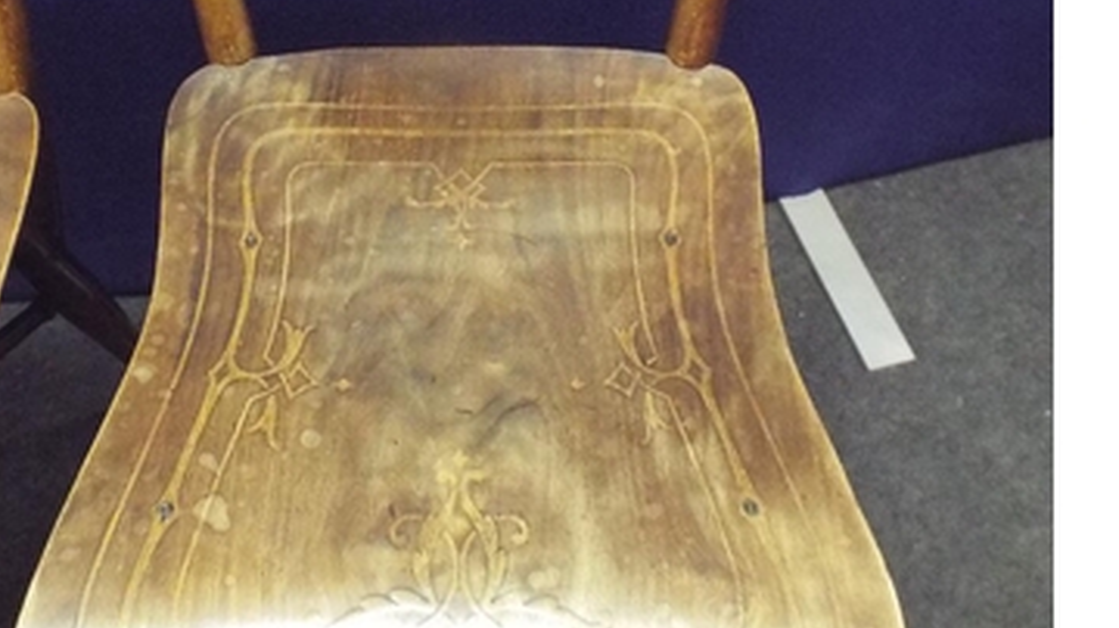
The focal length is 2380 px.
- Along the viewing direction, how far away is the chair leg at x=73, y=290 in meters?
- 1.297 m
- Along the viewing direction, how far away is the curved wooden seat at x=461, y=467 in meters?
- 1.031 m
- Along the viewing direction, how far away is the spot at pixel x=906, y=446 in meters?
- 1.506 m
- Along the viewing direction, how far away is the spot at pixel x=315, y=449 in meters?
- 1.041 m
